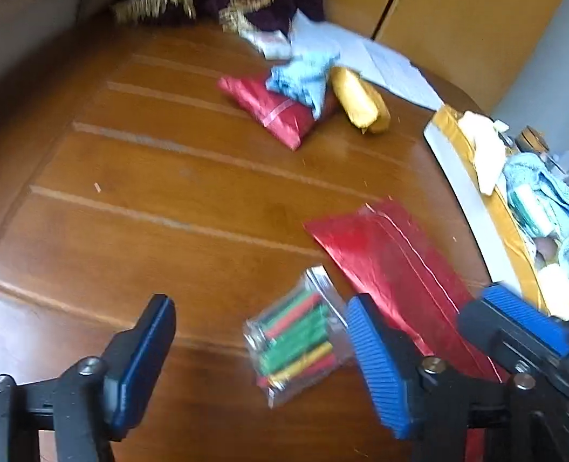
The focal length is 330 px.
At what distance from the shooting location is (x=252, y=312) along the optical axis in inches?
6.25

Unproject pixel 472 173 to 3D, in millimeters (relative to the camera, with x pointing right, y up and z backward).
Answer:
(183, 53, -283)

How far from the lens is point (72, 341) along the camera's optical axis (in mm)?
117

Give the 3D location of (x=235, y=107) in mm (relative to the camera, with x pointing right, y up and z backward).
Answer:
(-41, 105, -266)

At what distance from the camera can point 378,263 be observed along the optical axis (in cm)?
19.3

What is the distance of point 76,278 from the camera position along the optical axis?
0.440ft

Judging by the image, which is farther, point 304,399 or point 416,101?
point 416,101

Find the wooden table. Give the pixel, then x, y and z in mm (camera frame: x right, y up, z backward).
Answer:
(116, 210), at (-91, 10, -164)

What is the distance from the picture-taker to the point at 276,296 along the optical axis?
0.555ft

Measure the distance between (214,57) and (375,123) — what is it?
0.183 meters

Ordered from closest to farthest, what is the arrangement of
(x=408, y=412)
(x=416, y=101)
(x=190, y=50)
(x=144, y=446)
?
(x=408, y=412) → (x=144, y=446) → (x=190, y=50) → (x=416, y=101)

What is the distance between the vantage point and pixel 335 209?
0.227 metres

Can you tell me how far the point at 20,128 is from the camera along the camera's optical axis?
171 millimetres

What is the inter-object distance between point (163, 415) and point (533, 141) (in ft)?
5.598

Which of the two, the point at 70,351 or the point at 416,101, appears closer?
the point at 70,351

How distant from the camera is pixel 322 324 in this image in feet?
0.529

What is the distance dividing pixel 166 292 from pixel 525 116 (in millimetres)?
1957

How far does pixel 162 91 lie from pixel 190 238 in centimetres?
15.0
